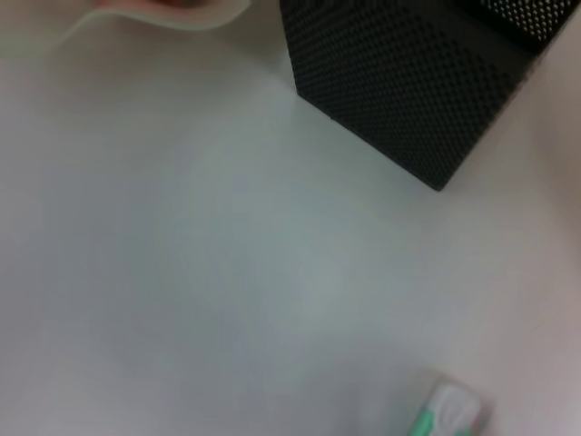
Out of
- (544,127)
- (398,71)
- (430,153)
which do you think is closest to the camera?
(398,71)

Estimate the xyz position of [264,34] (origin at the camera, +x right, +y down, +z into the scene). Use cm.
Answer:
(-1.3, -7.8, 23.3)

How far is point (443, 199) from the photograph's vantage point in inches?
8.40

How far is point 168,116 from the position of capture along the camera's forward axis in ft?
0.753

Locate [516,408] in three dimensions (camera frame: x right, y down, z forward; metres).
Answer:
(0.078, 0.067, 0.197)

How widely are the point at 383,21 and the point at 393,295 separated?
0.107 m

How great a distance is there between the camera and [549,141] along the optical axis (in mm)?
214

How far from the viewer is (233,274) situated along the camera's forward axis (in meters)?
0.215

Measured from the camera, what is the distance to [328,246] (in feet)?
0.700

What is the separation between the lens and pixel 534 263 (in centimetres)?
20.6

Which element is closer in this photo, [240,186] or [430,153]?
[430,153]

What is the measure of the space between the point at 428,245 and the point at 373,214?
2.4cm

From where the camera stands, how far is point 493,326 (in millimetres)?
203

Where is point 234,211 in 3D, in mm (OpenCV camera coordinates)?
(-25, -3, 219)

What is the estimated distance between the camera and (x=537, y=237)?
8.18 inches

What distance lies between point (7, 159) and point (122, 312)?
0.083m

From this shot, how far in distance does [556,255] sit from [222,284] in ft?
0.414

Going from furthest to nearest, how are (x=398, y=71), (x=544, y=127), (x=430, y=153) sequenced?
(x=544, y=127)
(x=430, y=153)
(x=398, y=71)

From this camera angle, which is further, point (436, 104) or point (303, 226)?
point (303, 226)

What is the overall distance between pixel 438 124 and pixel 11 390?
0.609 ft

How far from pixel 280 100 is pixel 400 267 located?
84 mm

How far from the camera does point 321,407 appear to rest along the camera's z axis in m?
0.203
